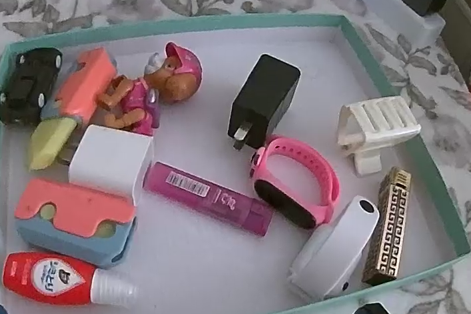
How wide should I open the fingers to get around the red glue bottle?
2.6 cm

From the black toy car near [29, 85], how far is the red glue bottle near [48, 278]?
13.9 cm

